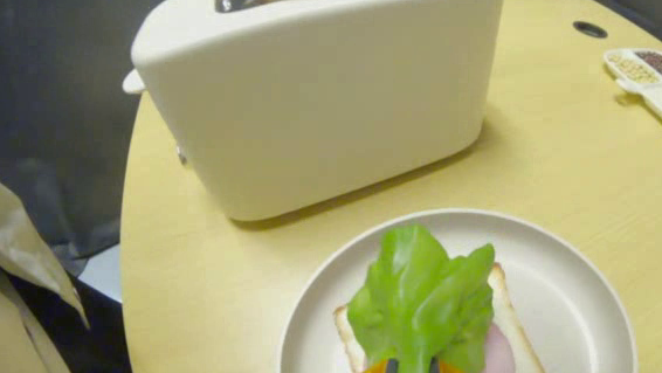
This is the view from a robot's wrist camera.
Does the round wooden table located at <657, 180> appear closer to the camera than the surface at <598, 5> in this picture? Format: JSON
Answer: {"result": true}
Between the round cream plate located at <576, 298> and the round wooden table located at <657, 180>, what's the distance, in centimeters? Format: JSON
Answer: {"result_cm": 17.7}
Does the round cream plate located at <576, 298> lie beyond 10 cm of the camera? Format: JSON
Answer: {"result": true}
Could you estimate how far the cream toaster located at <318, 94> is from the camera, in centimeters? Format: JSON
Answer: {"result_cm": 20.4}
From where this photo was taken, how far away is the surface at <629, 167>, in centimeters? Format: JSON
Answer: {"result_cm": 26.6}
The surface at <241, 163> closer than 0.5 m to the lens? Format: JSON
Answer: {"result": true}
